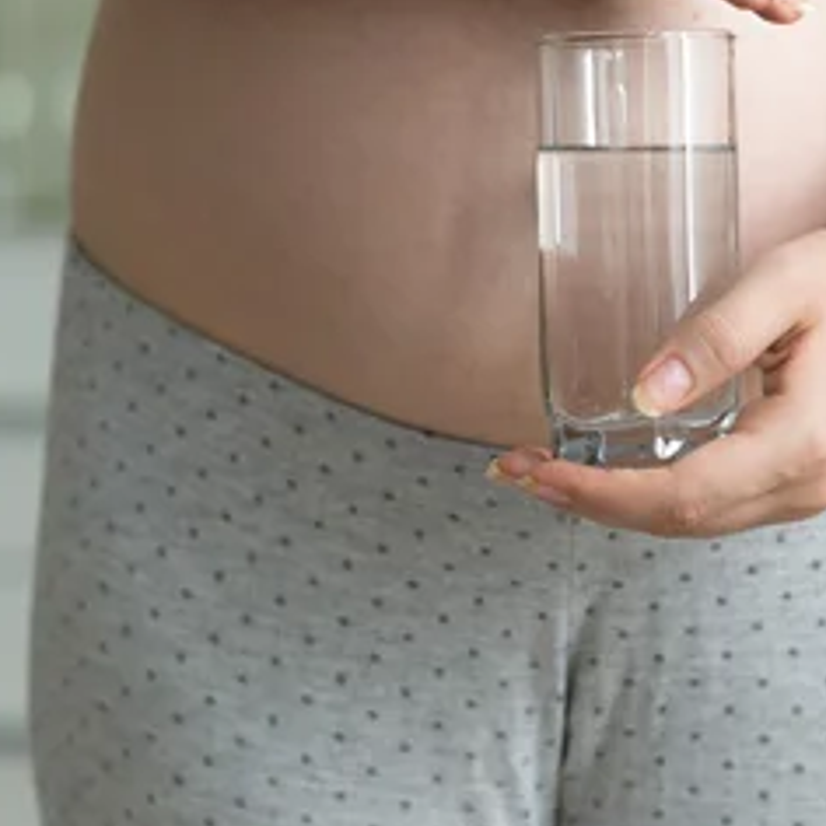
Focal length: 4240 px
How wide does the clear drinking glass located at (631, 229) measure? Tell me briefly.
Maybe 0.2 ft.
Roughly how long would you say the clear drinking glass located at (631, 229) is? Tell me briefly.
Approximately 0.4 ft.
